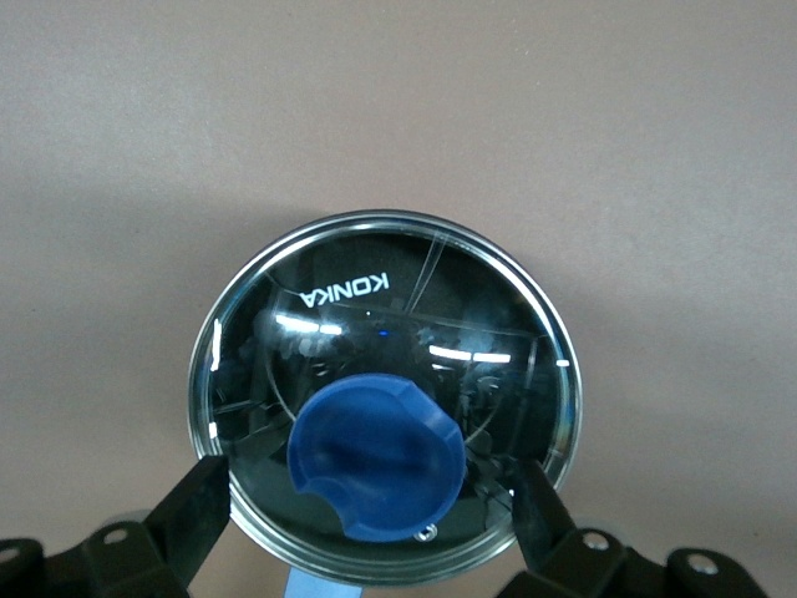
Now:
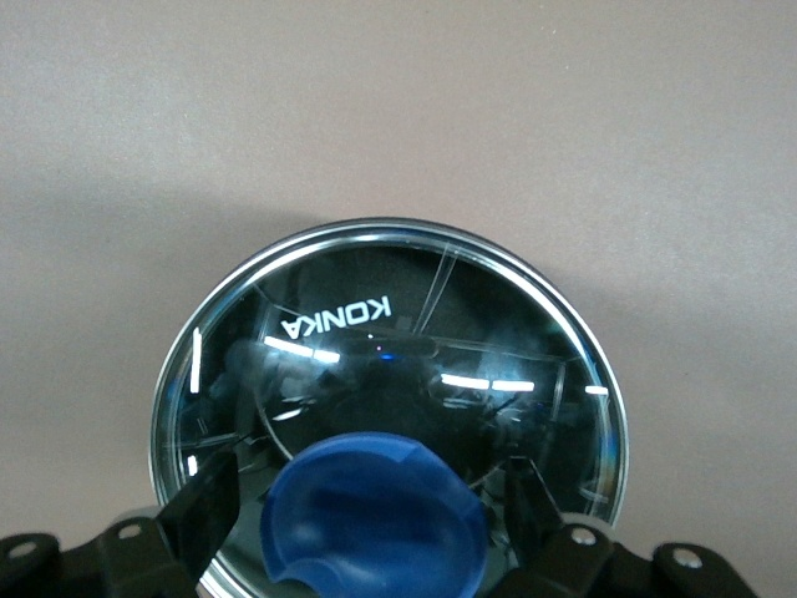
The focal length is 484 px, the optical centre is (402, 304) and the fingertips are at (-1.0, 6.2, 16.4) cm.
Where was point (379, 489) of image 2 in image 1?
[380, 420]
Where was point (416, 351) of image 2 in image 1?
[408, 327]
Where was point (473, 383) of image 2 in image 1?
[457, 354]
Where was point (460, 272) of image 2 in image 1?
[446, 257]
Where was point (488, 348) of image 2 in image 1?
[470, 325]
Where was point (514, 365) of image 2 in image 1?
[493, 340]
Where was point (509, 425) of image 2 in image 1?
[488, 391]
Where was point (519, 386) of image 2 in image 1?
[497, 358]
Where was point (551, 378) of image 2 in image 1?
[524, 351]
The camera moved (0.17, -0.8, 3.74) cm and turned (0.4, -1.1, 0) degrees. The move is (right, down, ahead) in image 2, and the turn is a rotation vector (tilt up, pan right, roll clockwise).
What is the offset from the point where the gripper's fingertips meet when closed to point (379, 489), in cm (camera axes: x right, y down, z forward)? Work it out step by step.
Match in image 1: (380, 420)
Lens distortion: small
Without the rotation = (380, 420) rotated by (-0.4, 1.1, 0) degrees = (389, 423)
Parallax in y = 423 - 489 = -66 px
Pixels from centre = 423 - 304 = 119 px
Depth = (focal length × move down - pixels from centre × move ahead) / parallax = (484 × (-0.8) - 119 × 3.74) / (-66) = (-387.2 - 445.06) / (-66) = -832.26 / (-66) = 12.6 cm
Right of the camera = (x - centre x) × depth / focal length = (379 - 402) × 12.6 / 484 = -0.6 cm
Down from the camera = (y - centre y) × depth / focal length = (489 - 304) × 12.6 / 484 = 4.8 cm
Offset = (right, down, depth) - fingertips = (-0.6, 4.8, 12.6) - (-1.0, 6.2, 16.4) = (0.4, -1.4, -3.8) cm
Would closing now pinch that exact spot? maybe
